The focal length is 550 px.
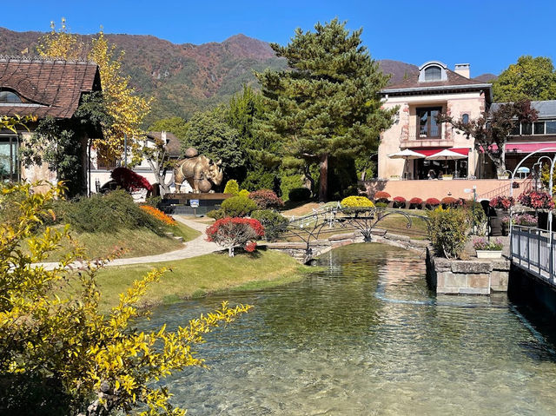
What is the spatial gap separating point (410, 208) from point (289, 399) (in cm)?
3817

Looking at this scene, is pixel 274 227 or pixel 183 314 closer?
pixel 183 314

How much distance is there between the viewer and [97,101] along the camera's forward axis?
31.1 metres

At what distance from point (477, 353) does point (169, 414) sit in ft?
35.8

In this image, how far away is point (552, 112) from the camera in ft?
190

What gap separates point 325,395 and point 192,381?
9.93 feet

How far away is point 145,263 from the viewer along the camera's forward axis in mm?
23344

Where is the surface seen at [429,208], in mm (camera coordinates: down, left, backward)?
(72, -12502, -45406)

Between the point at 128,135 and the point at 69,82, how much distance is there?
1844 centimetres

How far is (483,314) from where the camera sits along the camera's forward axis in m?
18.9

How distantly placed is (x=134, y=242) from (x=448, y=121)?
32.1m

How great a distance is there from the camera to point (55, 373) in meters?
6.25

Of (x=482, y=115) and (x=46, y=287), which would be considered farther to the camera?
(x=482, y=115)

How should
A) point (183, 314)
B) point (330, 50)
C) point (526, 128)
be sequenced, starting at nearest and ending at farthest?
point (183, 314)
point (330, 50)
point (526, 128)

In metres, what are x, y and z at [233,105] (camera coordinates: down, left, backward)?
(-11.43, 4.99, -61.38)

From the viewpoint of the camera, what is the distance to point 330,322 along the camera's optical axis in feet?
59.4

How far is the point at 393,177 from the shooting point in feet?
169

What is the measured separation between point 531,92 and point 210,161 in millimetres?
49058

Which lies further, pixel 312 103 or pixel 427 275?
pixel 312 103

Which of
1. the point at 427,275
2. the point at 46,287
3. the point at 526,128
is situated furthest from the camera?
the point at 526,128

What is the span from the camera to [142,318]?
18141 mm

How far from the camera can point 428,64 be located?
5459cm

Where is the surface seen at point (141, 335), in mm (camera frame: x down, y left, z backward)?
(1335, 1431, -5758)
